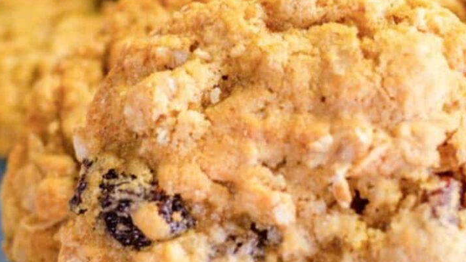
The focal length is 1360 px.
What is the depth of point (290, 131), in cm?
14.8
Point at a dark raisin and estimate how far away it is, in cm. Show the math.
Position in the image: (128, 199)
Edges: (98, 196), (194, 225)
Apparent size = sqrt((194 - 98)^2 + (225 - 196)^2) = 100 px
True size ≈ 1.1 cm
Distance from the camera = focal length * true size / apparent size = 1360 * 1.1 / 100 = 15.0 cm
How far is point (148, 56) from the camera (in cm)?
15.6
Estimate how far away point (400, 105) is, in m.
0.146
